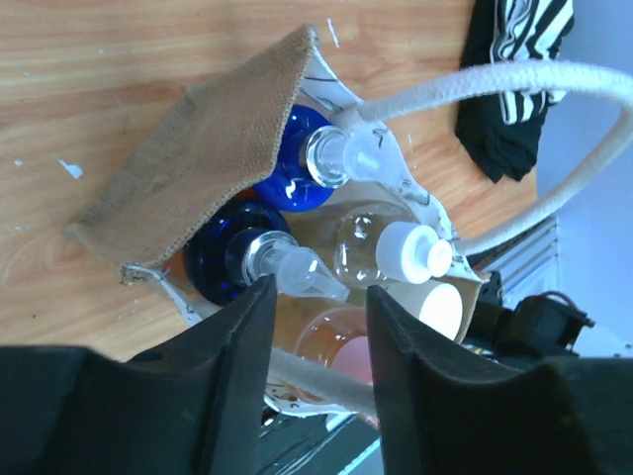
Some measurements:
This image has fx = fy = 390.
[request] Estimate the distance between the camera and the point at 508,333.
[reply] 43.8 centimetres.
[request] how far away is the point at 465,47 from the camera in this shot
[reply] 47.8 centimetres.
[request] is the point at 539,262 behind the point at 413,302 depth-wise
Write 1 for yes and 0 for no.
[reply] 1
